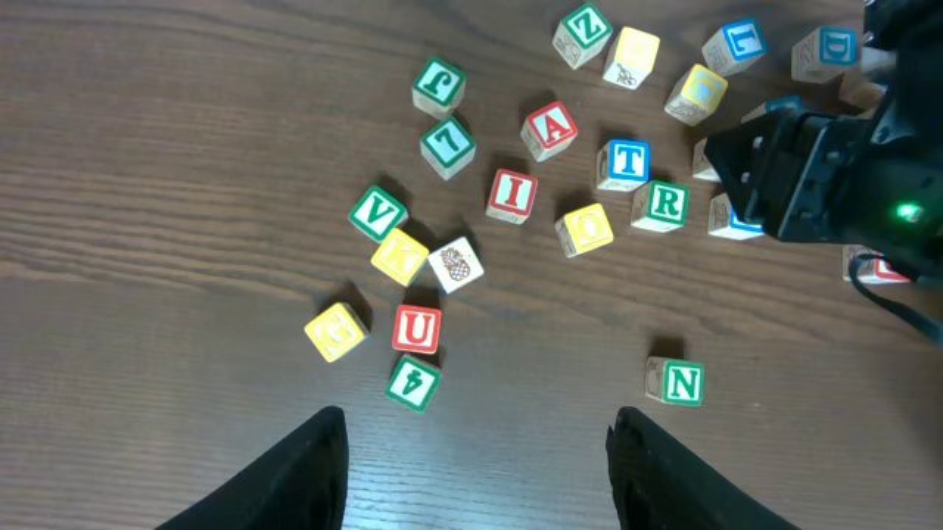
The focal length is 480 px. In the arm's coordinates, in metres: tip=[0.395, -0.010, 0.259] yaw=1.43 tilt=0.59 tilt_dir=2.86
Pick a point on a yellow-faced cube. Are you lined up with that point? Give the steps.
Yellow-faced cube: at (401, 255)
Spot straight below the gripper: (439, 355)
Offset right in the image ≈ -0.029 m
Offset up in the image ≈ 0.070 m
Image right, in the arm's axes = (cos(yaw), sin(yaw)) = (cos(1.43), sin(1.43)) = (0.140, 0.990)
Image up, in the arm's axes = (-sin(yaw), cos(yaw)) = (-0.990, 0.140)
Move = offset right · image right + offset up · image up = -0.029 · (0.140, 0.990) + 0.070 · (-0.990, 0.140) = (-0.073, -0.019) m
Target = tip + move = (0.395, -0.010) + (-0.073, -0.019) = (0.322, -0.029) m
Length of the move = √((-0.073)² + (-0.019)²) = 0.075 m
Lined up (within 0.02 m)? 0.075 ≥ 0.02, so no
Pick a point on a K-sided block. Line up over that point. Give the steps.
K-sided block: at (548, 131)
Spot straight below the gripper: (439, 355)
Offset right in the image ≈ 0.075 m
Offset up in the image ≈ 0.164 m
Image right, in the arm's axes = (cos(yaw), sin(yaw)) = (cos(1.43), sin(1.43)) = (0.140, 0.990)
Image up, in the arm's axes = (-sin(yaw), cos(yaw)) = (-0.990, 0.140)
Move = offset right · image right + offset up · image up = 0.075 · (0.140, 0.990) + 0.164 · (-0.990, 0.140) = (-0.152, 0.097) m
Target = tip + move = (0.395, -0.010) + (-0.152, 0.097) = (0.243, 0.087) m
Length of the move = √((-0.152)² + 0.097²) = 0.180 m
Lined up to begin with (within 0.02 m)? 0.180 ≥ 0.02, so no
